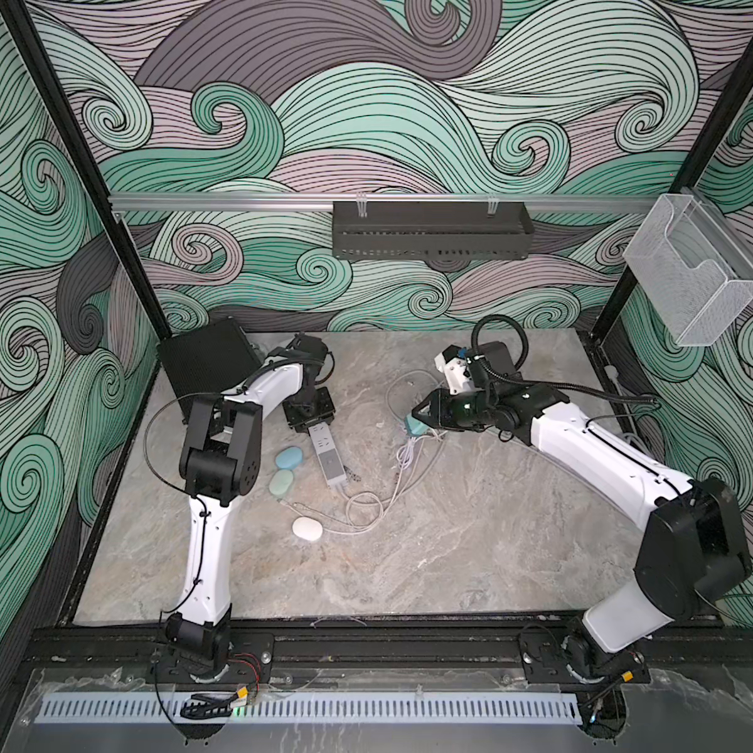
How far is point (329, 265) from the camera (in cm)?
112.3
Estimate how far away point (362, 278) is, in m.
1.15
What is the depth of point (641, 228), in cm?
93.9
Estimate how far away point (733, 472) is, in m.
0.84
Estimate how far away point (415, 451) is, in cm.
98.8
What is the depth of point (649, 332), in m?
1.07
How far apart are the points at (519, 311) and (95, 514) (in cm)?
112.2
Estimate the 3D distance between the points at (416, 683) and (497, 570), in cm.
23.9
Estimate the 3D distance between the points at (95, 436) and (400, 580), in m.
0.69
